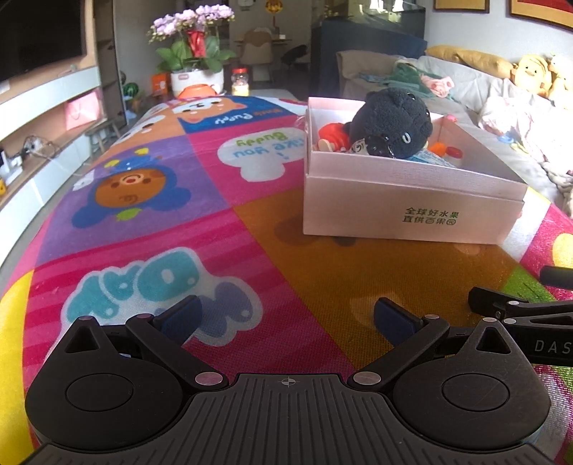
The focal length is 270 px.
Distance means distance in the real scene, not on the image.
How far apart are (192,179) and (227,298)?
0.167m

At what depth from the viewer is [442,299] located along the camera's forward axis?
0.156 m

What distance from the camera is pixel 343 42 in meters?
1.673

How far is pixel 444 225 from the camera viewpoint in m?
0.188

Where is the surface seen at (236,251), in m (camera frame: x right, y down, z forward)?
(-0.036, 0.011, 0.192)

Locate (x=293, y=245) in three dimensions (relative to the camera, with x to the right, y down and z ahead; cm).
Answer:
(0.5, 0.7, 19.8)

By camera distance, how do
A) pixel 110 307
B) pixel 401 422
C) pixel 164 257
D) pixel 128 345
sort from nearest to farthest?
pixel 401 422 < pixel 128 345 < pixel 110 307 < pixel 164 257

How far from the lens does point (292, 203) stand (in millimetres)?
240

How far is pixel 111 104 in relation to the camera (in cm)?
196.6

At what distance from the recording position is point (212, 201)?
243 mm

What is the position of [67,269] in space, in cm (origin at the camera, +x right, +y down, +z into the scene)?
(-17.5, 2.7, 15.9)

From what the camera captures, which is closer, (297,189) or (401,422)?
(401,422)

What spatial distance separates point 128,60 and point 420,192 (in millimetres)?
3390

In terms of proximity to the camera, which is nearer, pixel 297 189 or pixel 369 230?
pixel 369 230

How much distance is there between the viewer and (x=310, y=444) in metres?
0.039

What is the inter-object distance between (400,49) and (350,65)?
1.828ft

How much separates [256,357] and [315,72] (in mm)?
2398

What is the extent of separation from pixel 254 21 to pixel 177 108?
519.1cm

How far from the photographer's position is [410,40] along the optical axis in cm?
162.4

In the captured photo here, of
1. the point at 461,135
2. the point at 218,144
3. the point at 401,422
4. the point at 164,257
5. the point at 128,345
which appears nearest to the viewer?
the point at 401,422

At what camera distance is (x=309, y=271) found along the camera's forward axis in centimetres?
17.8

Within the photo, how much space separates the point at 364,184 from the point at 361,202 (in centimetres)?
1.4

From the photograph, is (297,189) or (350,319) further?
(297,189)
